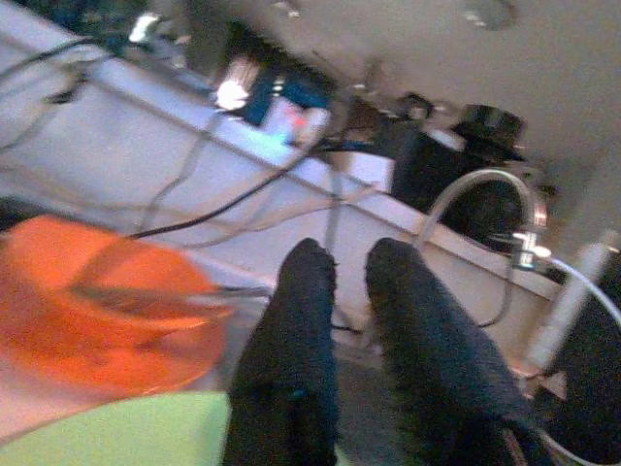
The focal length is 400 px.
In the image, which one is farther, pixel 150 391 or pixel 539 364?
pixel 539 364

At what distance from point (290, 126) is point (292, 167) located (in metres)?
0.085

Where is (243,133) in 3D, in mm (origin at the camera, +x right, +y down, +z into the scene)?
(-91, -142, 529)

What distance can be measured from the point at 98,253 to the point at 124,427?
20.7 cm

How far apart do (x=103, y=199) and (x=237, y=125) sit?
200 mm

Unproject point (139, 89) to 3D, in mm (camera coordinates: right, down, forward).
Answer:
(-213, -186, 484)

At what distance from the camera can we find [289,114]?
1.978 ft

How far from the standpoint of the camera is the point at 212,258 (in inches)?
22.78

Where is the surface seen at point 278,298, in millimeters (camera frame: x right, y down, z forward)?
(-6, 12, 80)

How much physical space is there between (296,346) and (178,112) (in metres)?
0.502

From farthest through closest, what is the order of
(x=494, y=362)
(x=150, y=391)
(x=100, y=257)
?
(x=100, y=257)
(x=150, y=391)
(x=494, y=362)

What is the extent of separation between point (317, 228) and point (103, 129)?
32.3 cm

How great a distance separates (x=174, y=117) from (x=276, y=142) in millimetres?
136

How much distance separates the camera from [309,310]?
0.242 feet

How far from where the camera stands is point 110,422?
244 mm

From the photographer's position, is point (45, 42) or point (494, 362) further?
point (45, 42)

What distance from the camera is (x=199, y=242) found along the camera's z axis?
568 millimetres

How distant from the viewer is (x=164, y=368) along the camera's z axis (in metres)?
0.340

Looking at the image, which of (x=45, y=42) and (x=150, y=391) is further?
(x=45, y=42)

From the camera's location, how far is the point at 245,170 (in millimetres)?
550

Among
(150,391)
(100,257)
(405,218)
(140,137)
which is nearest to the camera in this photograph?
(150,391)

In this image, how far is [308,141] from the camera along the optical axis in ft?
1.907

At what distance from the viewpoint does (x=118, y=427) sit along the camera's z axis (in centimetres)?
24.5
